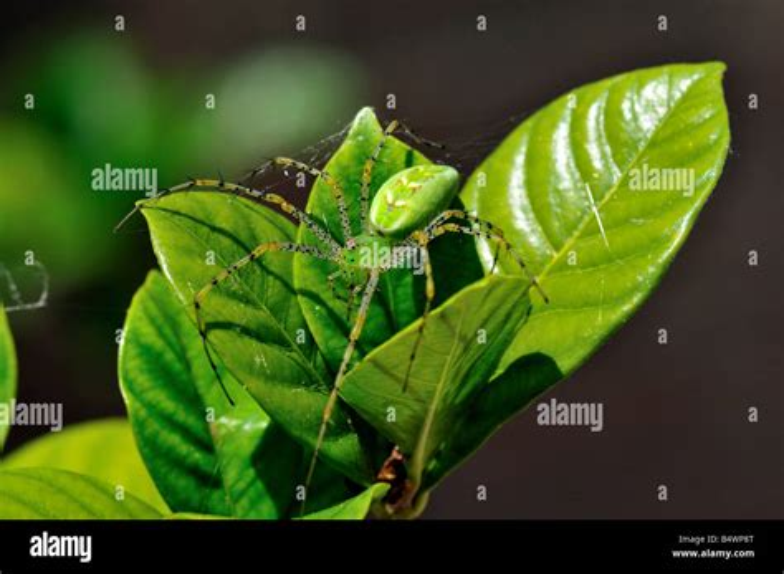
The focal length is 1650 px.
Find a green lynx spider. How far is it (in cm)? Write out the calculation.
Position in the image: (379, 227)
Opposite edges: (200, 333), (458, 181)
Apparent size = √((458 - 200)² + (333 - 181)²) = 299 px
Actual size ≈ 3.4 cm
Distance = focal length · actual size / apparent size = 1650 · 3.4 / 299 = 18.8 cm
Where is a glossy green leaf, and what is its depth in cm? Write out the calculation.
Position in the image: (599, 205)
Opposite edges: (463, 447), (675, 66)
Apparent size = √((675 - 463)² + (447 - 66)²) = 436 px
Actual size ≈ 5.1 cm
Distance = focal length · actual size / apparent size = 1650 · 5.1 / 436 = 19.3 cm
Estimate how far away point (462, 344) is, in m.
0.169
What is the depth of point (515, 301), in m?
0.169
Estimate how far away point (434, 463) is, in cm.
18.7
